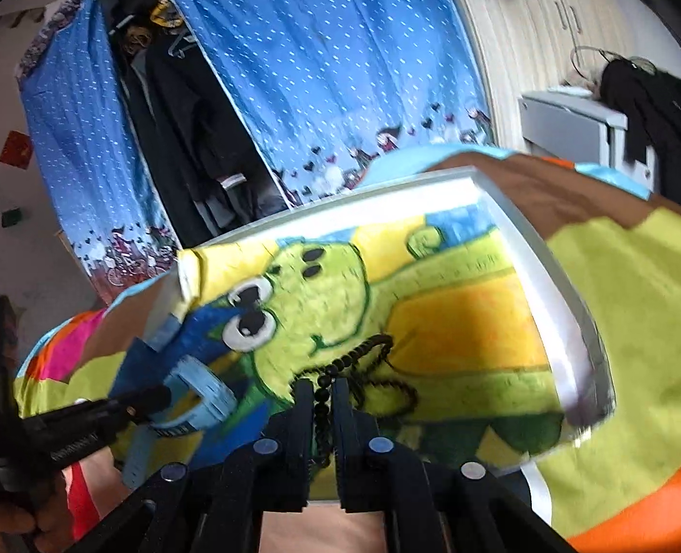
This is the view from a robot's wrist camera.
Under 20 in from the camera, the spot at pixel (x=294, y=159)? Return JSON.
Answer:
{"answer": false}
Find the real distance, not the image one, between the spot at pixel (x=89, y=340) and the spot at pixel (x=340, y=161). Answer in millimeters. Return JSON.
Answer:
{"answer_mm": 750}
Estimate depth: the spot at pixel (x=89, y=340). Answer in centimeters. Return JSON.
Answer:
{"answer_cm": 39.5}
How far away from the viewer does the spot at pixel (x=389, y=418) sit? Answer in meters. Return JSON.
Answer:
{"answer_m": 0.164}
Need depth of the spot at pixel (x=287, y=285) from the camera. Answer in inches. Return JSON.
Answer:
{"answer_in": 10.7}
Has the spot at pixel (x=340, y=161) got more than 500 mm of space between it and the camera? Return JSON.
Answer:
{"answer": true}
